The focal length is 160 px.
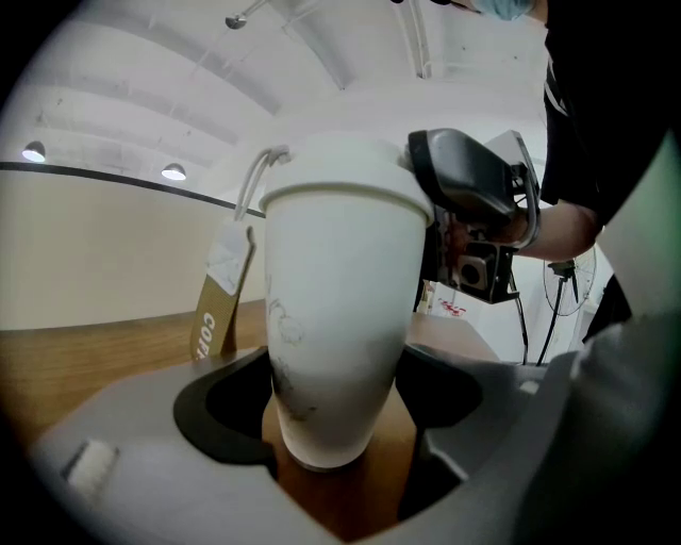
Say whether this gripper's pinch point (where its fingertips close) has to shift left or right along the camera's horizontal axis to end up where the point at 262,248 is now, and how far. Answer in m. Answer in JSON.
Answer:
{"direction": "left", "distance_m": 0.247}

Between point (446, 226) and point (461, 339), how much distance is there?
0.316m

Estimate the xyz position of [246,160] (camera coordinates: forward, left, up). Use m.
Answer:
(2.738, 1.947, 2.335)

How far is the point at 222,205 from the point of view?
0.342m

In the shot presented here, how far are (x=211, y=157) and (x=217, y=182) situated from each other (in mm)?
776

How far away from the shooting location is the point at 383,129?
153.0 cm

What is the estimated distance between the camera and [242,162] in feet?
9.209

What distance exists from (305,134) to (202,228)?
2.663 metres

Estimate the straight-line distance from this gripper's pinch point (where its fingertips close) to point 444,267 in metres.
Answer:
0.111

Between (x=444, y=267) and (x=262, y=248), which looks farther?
(x=262, y=248)

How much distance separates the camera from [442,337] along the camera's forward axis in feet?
0.995

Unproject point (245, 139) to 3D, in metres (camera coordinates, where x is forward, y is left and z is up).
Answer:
(2.787, 2.143, 3.009)

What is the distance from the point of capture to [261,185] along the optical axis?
285.7cm

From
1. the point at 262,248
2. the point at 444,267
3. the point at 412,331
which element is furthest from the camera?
the point at 262,248

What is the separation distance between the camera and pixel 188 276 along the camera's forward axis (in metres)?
0.287

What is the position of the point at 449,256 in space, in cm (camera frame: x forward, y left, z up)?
(12.9, -10.1, 1.3)

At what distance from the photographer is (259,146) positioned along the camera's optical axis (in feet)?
8.364

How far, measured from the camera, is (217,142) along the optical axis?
8.662 ft

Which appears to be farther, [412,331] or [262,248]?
[262,248]

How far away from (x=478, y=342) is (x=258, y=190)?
3811 mm

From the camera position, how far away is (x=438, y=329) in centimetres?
35.2

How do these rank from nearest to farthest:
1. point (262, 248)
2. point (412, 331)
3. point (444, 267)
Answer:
point (444, 267) < point (412, 331) < point (262, 248)

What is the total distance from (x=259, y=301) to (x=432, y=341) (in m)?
0.472

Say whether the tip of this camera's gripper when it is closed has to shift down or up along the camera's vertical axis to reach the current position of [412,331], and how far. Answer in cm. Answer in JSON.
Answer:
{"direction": "down", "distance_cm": 8.9}
